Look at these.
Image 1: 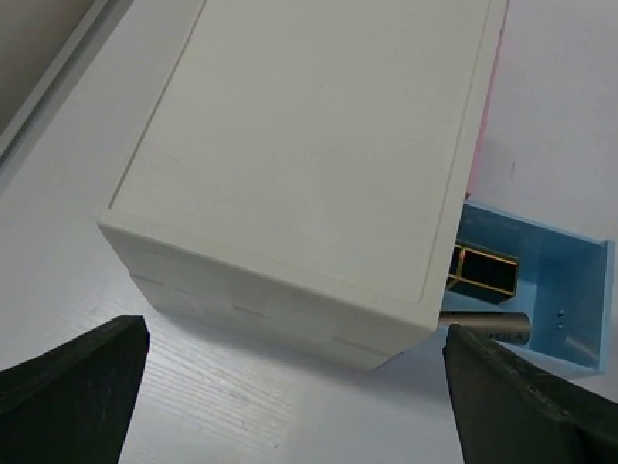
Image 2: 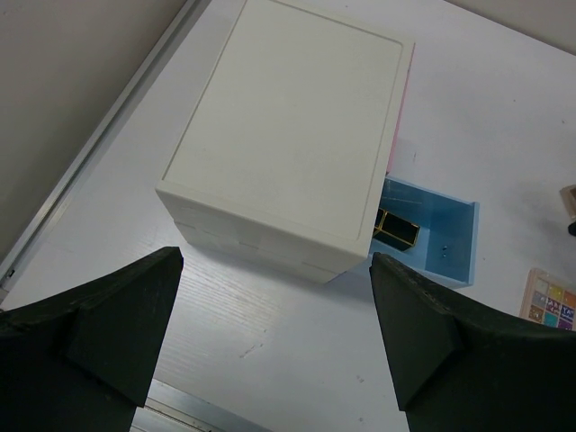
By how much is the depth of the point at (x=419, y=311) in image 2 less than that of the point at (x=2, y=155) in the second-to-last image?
366 mm
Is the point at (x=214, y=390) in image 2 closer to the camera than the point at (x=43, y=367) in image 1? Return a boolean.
False
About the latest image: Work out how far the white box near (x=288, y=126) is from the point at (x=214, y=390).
Approx. 280 mm
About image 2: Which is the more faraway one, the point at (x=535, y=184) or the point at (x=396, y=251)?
The point at (x=535, y=184)
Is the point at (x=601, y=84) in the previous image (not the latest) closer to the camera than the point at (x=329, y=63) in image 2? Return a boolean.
False
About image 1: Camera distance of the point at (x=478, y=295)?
Approx. 341 mm
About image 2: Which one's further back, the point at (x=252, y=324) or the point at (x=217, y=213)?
The point at (x=252, y=324)
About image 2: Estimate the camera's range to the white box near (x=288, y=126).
Approx. 292 mm
